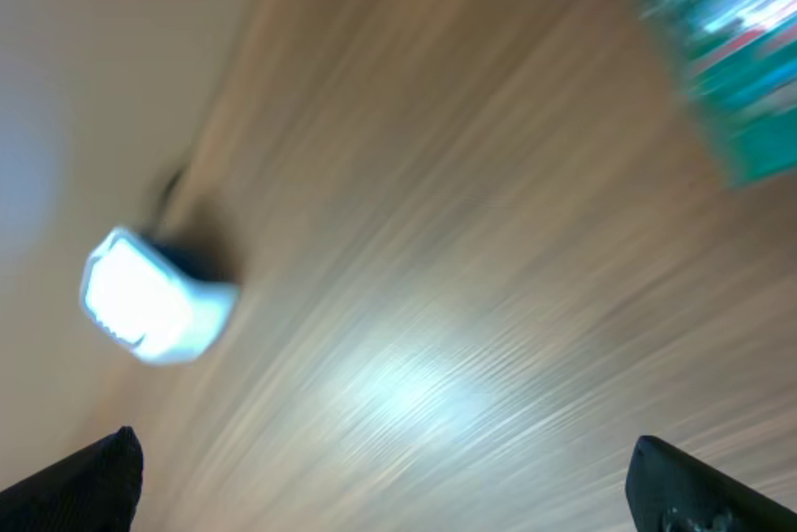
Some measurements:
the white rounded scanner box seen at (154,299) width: 6.0 in
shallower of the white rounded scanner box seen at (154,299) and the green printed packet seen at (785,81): The green printed packet
